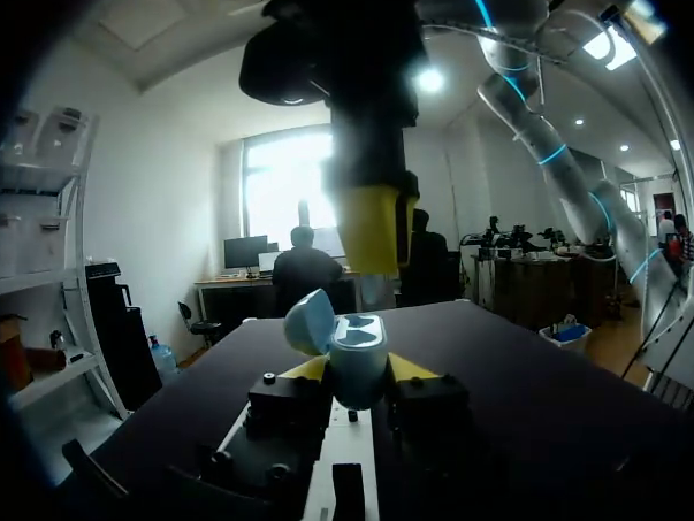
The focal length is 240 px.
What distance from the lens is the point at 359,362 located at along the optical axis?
0.310 ft

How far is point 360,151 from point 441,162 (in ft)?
10.19

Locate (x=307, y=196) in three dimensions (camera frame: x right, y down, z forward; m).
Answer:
(-0.460, -0.752, 2.742)

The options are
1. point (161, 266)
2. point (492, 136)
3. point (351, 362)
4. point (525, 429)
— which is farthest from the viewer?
point (492, 136)

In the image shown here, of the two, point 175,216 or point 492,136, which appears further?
point 492,136

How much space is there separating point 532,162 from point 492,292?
198.9 cm

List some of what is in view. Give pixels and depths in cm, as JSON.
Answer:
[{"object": "case", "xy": [352, 357], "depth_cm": 9.5}]

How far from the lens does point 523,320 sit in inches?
56.70

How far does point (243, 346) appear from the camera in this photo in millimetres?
474

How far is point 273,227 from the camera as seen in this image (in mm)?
2788

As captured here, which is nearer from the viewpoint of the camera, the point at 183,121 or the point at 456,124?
the point at 183,121

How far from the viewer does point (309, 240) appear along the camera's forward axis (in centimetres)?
179.3

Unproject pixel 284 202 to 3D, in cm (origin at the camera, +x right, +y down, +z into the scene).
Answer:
(-74.2, -68.4, 276.8)

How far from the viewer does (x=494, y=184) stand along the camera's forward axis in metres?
2.40

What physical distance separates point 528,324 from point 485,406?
1662mm

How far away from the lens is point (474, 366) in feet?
0.99

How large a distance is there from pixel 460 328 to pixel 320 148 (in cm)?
274.1

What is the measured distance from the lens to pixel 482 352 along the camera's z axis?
336 millimetres
